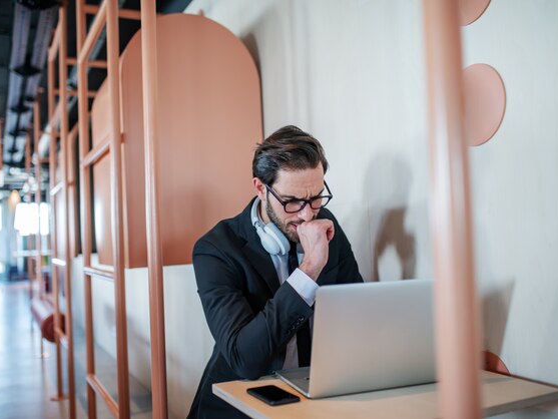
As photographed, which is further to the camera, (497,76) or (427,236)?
(427,236)

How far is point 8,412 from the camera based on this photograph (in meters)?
3.81

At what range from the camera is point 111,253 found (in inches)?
103

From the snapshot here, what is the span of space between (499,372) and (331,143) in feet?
3.49

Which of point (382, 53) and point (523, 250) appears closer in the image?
point (523, 250)

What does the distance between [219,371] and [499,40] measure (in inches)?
50.3

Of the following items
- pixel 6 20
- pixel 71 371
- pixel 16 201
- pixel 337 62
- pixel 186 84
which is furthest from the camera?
pixel 16 201

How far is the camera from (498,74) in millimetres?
1349

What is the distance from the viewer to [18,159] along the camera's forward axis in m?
10.8

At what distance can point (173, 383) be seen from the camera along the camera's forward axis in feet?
11.1

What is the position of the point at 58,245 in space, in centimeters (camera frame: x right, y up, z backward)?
(-190, -31, -456)

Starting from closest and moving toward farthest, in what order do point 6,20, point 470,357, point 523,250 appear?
point 470,357
point 523,250
point 6,20

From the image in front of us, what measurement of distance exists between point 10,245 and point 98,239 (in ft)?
62.4

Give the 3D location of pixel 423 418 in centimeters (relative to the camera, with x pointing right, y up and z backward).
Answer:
(28, -41, -101)

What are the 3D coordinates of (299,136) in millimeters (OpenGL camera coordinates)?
(65, 235, -1691)

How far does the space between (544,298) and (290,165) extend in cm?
81

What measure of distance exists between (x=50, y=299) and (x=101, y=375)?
111 centimetres

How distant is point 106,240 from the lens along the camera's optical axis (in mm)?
2722

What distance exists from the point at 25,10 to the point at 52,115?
0.75m

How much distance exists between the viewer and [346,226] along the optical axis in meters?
2.04

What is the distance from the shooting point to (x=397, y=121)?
1.72 metres

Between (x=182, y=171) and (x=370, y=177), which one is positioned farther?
(x=182, y=171)

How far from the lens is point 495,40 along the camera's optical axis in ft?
4.49
